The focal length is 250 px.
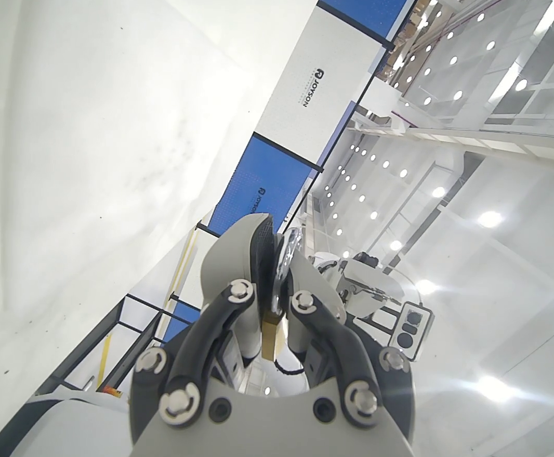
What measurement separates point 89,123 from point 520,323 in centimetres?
851.4

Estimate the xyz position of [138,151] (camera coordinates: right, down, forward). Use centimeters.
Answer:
(-10.8, -6.0, 19.4)

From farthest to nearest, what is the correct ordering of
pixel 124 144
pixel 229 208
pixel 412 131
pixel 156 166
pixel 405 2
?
pixel 412 131
pixel 229 208
pixel 405 2
pixel 156 166
pixel 124 144

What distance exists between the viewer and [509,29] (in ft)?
26.654

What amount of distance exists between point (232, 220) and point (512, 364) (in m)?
7.408

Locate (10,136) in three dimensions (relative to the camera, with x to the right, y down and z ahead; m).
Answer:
(-0.111, -0.038, 0.096)

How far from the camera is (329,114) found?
2890 millimetres

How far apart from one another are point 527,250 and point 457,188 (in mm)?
3584

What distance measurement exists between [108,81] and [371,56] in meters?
3.198

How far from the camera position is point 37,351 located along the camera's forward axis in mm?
201

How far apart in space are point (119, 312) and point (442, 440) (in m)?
8.040

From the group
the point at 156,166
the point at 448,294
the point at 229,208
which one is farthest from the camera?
the point at 448,294

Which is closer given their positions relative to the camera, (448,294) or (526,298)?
(526,298)

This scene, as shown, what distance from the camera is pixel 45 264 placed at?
0.157m

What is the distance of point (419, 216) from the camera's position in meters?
9.616

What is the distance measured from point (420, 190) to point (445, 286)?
13.509 feet

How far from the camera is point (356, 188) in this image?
11.687 m

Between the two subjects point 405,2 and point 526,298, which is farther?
point 526,298

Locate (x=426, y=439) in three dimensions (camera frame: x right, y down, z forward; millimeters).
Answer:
(3837, 5372, 5758)

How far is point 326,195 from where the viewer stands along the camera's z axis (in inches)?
484.81

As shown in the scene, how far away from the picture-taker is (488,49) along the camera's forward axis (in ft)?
28.913

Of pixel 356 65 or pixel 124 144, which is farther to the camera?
pixel 356 65

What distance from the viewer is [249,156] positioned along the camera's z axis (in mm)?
3267
